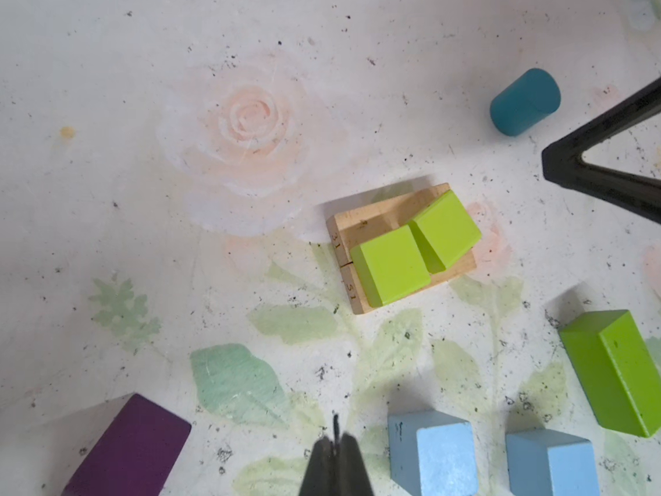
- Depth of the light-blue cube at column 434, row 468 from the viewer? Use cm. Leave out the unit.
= 17.6
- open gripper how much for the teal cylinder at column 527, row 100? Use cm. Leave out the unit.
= 2.7
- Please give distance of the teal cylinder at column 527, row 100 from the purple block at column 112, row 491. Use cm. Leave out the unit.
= 27.6
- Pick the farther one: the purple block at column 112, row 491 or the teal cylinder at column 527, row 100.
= teal cylinder
